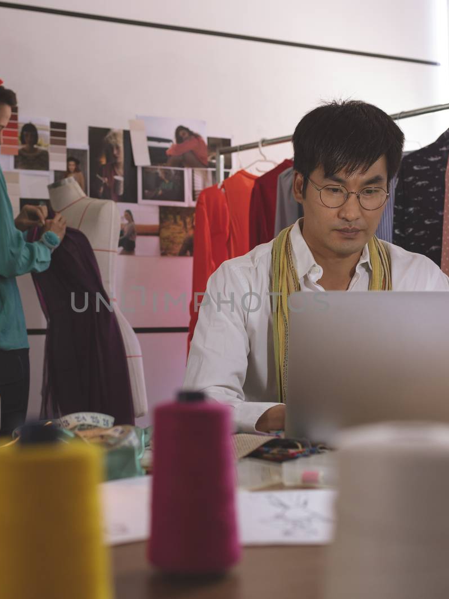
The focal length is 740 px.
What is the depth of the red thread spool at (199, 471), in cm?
59.3
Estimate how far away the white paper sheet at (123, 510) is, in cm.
83.9
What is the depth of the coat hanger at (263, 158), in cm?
354.3
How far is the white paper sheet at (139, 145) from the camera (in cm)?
332.0
